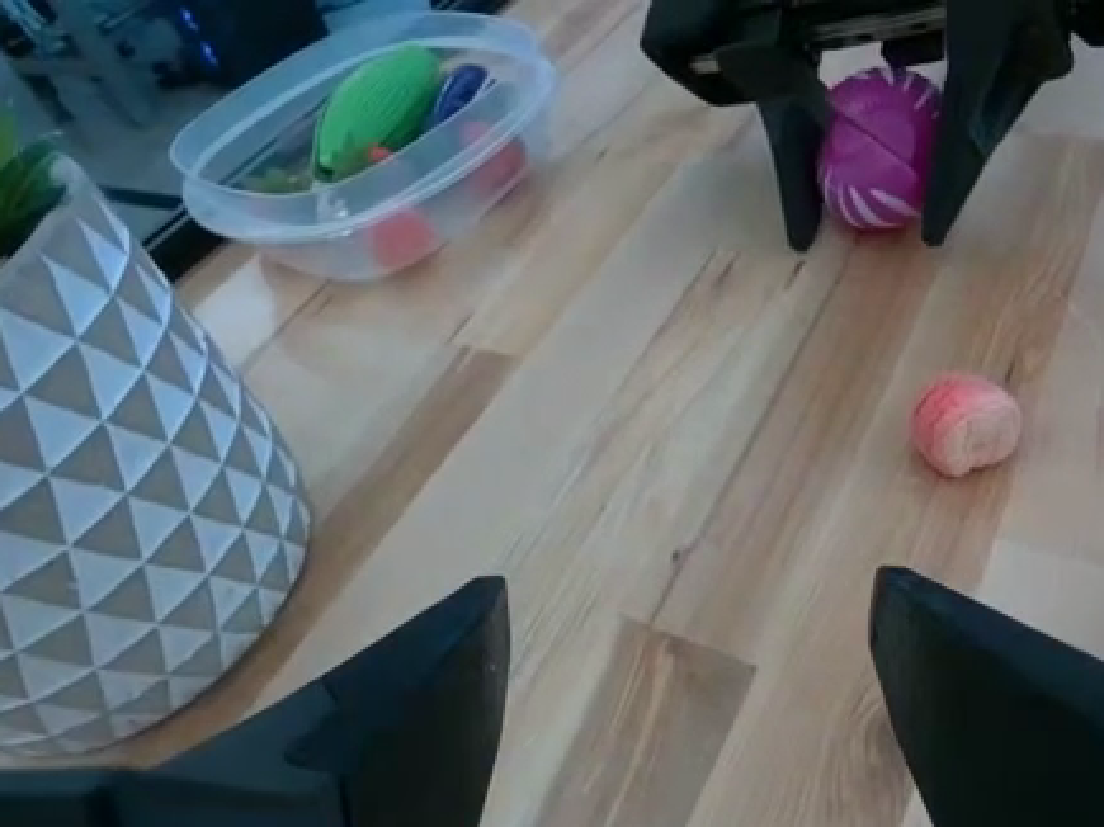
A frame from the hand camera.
Please work out how wide the small pink toy fruit at (965, 417) is. Reply in plain English. -> It measures about 2.7 cm.
How far into the scene is the white patterned pot at (52, 511), counting from the camera? Reply in plain English. -> About 19.1 cm.
Which is nearer to the camera, would you say: the pink-and-white striped ball at (887, 100) or the small pink toy fruit at (965, 417)? Reply in plain English. -> The small pink toy fruit is nearer the lens.
